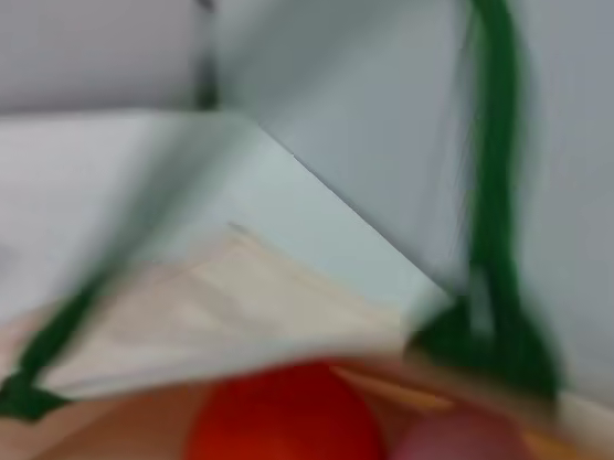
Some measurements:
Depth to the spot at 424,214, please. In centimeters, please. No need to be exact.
51 cm

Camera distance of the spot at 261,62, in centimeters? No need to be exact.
68 cm

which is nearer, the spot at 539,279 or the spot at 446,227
the spot at 539,279

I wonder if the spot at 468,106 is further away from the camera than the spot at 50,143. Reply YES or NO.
NO

